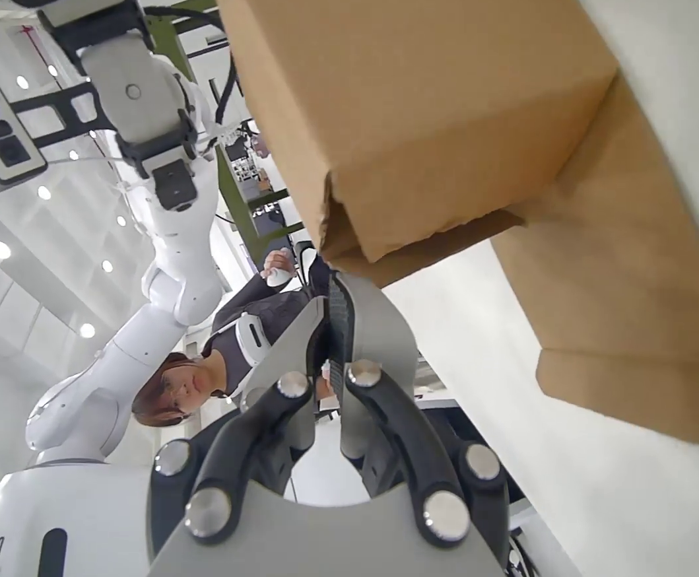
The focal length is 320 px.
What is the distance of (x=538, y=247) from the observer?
0.123 meters

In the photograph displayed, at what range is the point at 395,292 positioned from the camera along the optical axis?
352mm

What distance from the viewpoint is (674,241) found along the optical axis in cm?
7.8

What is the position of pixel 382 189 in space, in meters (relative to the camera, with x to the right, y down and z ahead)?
(0.007, -0.022, 0.071)

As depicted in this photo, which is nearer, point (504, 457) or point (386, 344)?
point (386, 344)

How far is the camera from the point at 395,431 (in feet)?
0.226

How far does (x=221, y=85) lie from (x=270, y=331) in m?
1.298

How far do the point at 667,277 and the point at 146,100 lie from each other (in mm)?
262

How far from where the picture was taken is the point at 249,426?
0.070 m

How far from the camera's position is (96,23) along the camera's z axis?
15.0 centimetres

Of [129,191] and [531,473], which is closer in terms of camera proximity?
[531,473]

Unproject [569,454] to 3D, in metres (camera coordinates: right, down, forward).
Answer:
(0.118, 0.089, 0.163)

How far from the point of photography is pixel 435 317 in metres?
0.269

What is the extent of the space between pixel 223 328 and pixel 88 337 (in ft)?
18.966

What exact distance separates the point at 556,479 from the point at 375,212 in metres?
0.213

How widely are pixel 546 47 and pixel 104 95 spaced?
0.229 meters

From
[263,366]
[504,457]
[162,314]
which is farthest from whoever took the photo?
[162,314]

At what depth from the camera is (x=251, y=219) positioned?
0.997m

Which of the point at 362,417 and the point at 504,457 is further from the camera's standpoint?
the point at 504,457

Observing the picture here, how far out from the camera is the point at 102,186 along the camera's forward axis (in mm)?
6317

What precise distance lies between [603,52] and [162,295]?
0.554 metres

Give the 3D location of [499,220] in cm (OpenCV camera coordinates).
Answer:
(5.8, -2.7, 12.4)

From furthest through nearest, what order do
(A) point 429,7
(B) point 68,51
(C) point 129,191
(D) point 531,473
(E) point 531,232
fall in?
(C) point 129,191 → (D) point 531,473 → (B) point 68,51 → (E) point 531,232 → (A) point 429,7
